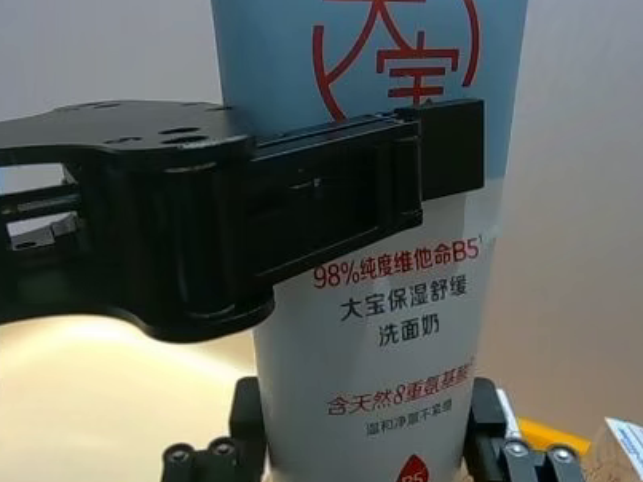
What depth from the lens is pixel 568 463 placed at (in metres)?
0.143

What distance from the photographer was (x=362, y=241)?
11.2cm

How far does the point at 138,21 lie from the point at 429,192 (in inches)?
16.71

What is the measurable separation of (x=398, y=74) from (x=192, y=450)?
9.8cm

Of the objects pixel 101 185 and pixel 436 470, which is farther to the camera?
pixel 436 470

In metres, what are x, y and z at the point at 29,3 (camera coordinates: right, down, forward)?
(-0.232, -0.188, 0.508)

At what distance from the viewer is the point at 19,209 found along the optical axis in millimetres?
93

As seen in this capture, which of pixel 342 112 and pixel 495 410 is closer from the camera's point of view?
pixel 342 112

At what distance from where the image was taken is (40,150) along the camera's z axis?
87 millimetres

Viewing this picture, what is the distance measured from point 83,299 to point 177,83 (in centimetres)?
41.8

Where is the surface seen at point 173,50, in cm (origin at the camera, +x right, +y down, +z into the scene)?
(-11.2, -14.3, 48.1)

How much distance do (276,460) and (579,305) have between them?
333mm

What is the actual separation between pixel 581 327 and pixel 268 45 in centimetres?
38.0

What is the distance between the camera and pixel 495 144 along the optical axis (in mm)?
138

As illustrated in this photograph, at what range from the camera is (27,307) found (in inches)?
3.68

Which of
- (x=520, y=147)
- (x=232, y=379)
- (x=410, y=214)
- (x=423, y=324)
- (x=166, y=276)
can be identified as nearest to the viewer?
(x=166, y=276)

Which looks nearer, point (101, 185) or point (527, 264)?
point (101, 185)

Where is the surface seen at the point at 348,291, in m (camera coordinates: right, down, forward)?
(0.006, 0.011, 0.134)

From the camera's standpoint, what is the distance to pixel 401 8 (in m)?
0.115

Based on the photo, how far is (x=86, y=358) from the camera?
471 mm

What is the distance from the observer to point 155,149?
87 mm

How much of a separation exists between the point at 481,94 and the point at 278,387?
79mm

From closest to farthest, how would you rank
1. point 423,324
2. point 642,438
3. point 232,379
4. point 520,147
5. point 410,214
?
point 410,214
point 423,324
point 642,438
point 520,147
point 232,379
